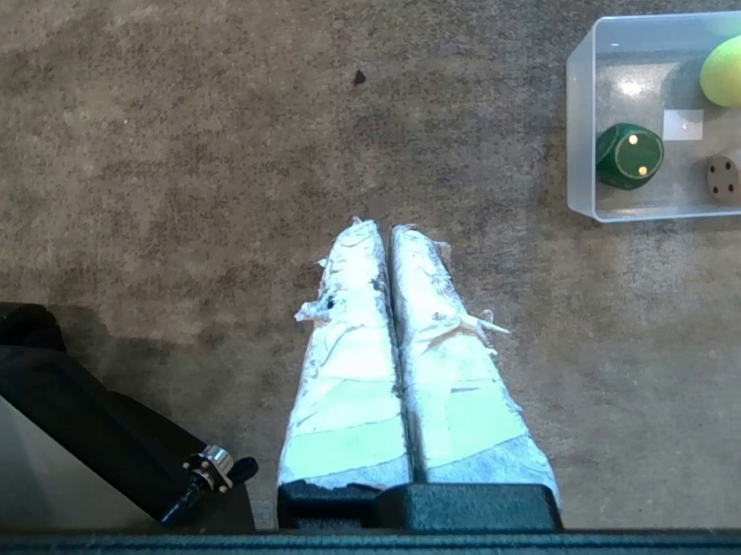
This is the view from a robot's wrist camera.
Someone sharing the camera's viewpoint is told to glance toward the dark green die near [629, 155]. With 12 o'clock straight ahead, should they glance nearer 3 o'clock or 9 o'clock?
3 o'clock
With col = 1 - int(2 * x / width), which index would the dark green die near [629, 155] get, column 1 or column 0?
Column 0
